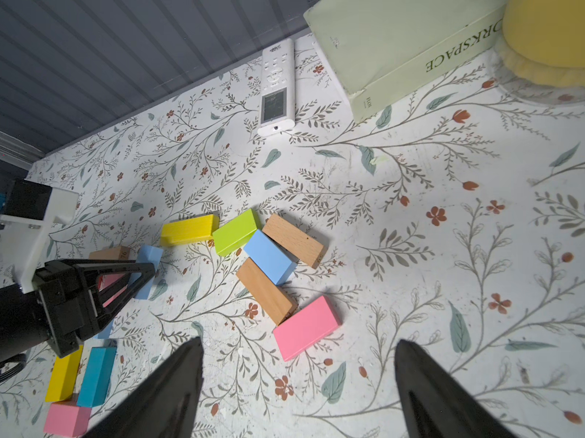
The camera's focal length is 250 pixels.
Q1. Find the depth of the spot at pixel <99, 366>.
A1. 32.1 cm

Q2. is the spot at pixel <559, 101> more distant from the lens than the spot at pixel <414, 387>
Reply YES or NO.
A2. YES

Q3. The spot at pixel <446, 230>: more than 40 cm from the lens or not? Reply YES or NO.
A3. NO

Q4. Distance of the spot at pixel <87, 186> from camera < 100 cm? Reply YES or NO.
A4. YES

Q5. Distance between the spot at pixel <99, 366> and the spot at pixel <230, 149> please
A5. 31.4 cm

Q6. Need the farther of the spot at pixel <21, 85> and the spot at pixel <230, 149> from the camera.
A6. The spot at pixel <21, 85>

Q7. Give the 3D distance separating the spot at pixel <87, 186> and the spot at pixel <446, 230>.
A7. 64.0 cm

